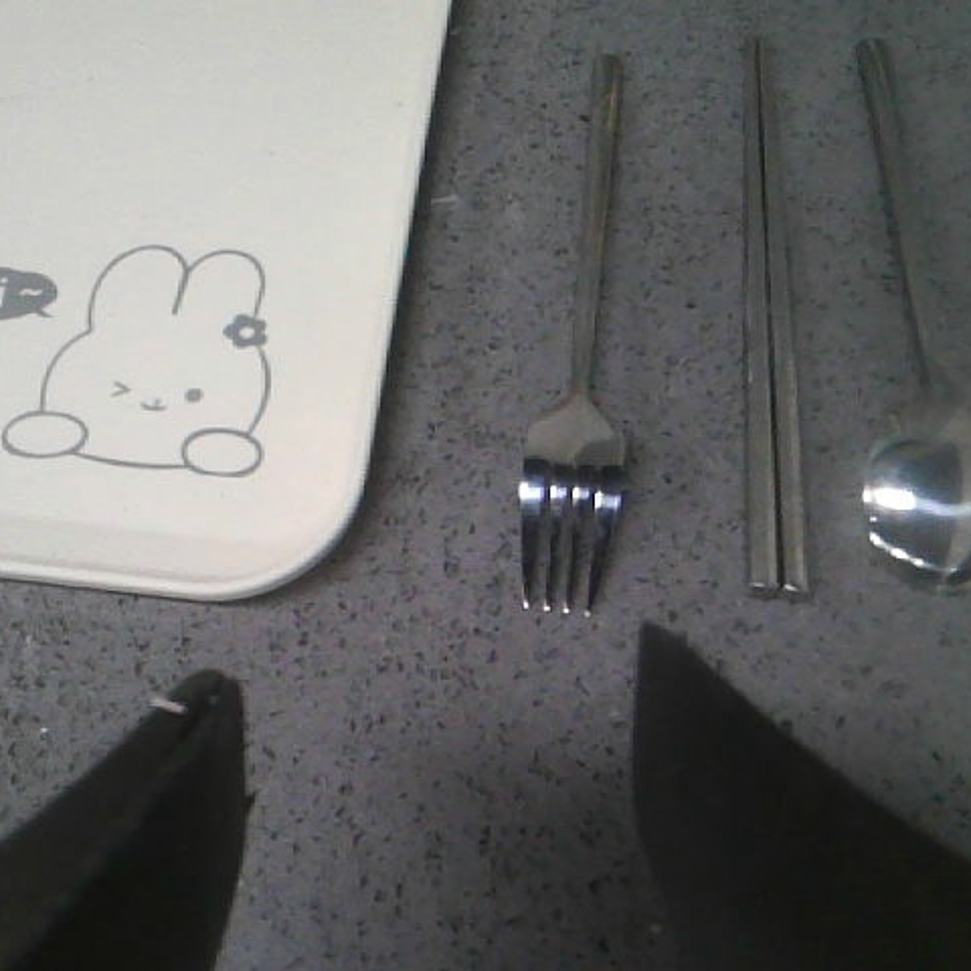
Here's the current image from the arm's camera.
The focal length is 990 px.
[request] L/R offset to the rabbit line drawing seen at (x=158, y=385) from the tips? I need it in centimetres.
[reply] 7.5 centimetres to the left
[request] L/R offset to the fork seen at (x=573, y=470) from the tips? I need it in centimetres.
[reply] 3.2 centimetres to the right
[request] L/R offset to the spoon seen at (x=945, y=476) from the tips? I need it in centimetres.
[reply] 12.2 centimetres to the right
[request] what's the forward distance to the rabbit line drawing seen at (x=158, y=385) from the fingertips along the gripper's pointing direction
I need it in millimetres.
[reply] approx. 157 millimetres
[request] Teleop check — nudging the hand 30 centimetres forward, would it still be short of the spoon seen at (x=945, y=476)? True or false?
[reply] false
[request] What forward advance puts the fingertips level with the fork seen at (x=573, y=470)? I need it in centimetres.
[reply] approx. 12.5 centimetres
